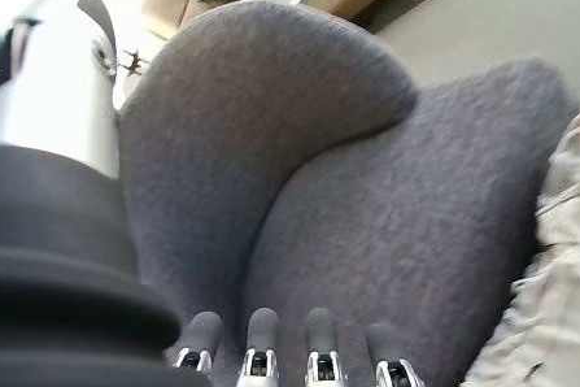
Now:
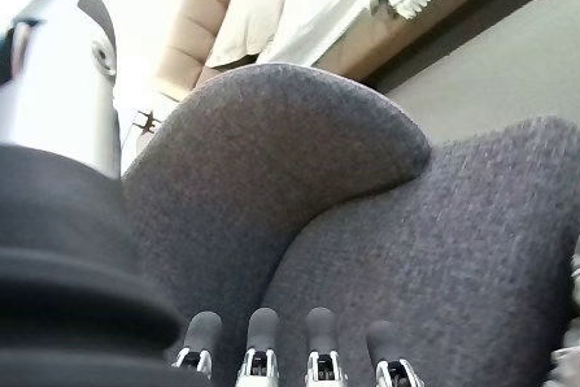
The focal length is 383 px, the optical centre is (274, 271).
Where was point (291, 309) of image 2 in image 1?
[281, 252]
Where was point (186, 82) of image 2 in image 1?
[172, 17]
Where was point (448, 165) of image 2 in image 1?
[433, 109]
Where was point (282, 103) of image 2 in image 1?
[270, 44]
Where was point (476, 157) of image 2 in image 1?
[459, 101]
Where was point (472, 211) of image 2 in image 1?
[452, 154]
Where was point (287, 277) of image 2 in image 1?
[278, 222]
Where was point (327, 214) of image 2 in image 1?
[316, 160]
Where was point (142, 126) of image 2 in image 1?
[128, 67]
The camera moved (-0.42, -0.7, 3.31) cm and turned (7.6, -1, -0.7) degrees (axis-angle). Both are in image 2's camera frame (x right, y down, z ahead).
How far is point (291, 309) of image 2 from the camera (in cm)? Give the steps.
In image 1: (281, 252)
Lens distortion: small
Corrected for the turn = (281, 252) rotated by (-7.6, 1, 0.7) degrees = (288, 303)
Shift in y = 303 − 309 = -6 px, too small to triangulate
Depth ≈ 71.7 cm
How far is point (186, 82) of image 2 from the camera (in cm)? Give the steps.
In image 1: (172, 17)
Lens distortion: small
Corrected for the turn = (172, 17) rotated by (-7.6, 1, 0.7) degrees = (189, 84)
Shift in x = 189 − 186 = 3 px, too small to triangulate
Depth ≈ 192.1 cm
